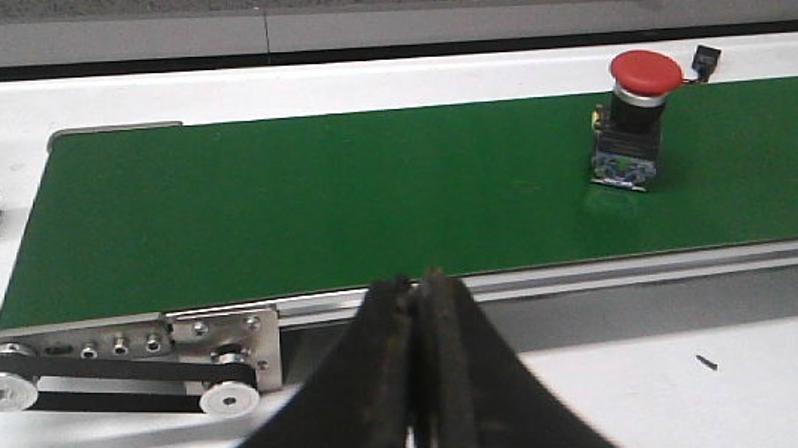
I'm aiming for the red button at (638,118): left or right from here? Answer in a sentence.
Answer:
With the gripper as reference, the red button at (638,118) sits to the right.
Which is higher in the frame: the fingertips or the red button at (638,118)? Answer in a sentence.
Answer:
The red button at (638,118) is higher in the frame.
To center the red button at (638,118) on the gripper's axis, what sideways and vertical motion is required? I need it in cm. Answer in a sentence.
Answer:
The in-plane displacement from the gripper axis to the red button at (638,118) amounts to 13.2 cm right and 5.2 cm down.
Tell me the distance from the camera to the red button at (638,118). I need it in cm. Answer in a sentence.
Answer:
The distance from the camera to the red button at (638,118) is 42.0 cm.
